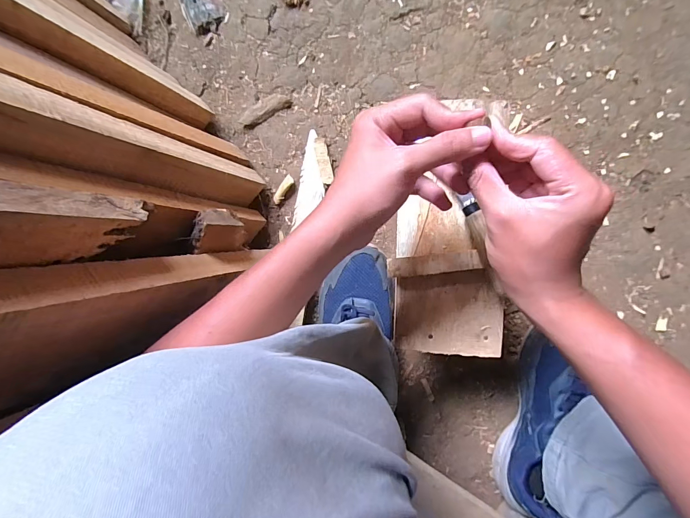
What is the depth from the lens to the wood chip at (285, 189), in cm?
54.4
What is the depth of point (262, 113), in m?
0.53
